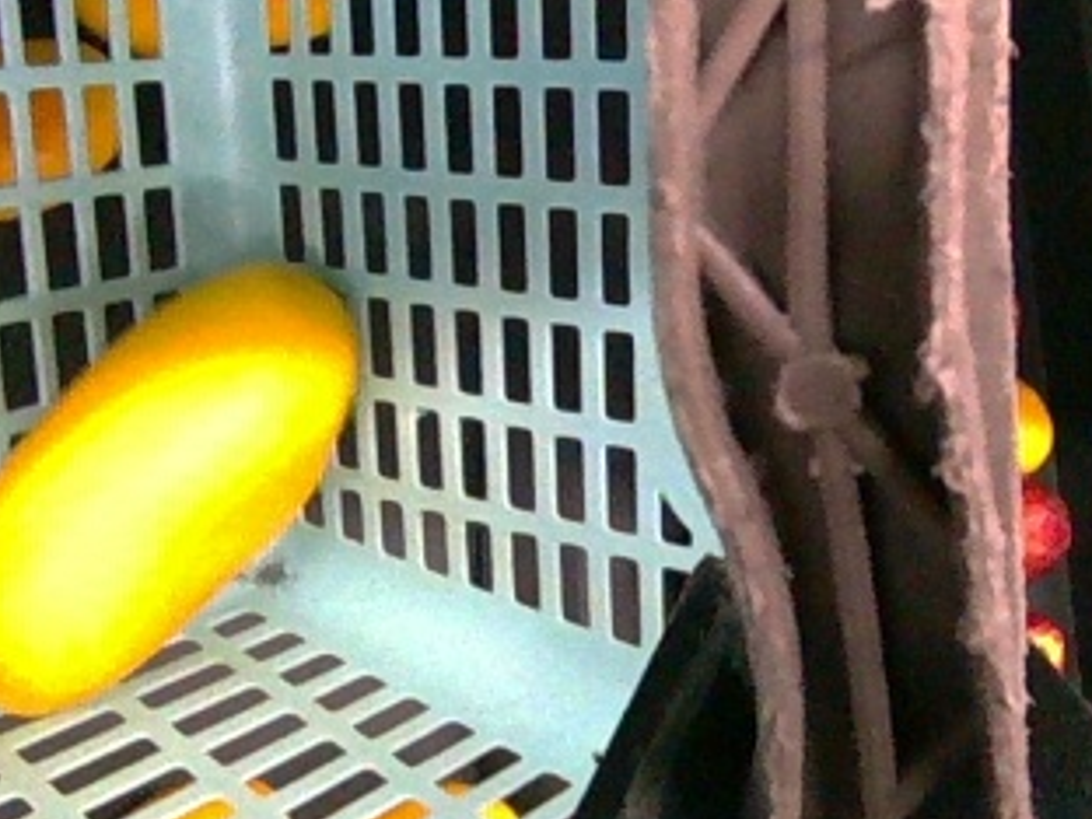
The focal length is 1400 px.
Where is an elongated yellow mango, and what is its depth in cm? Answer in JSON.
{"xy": [187, 449], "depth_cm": 30.1}
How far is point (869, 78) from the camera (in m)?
0.071
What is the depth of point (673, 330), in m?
0.071
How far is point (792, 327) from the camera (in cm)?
7.1
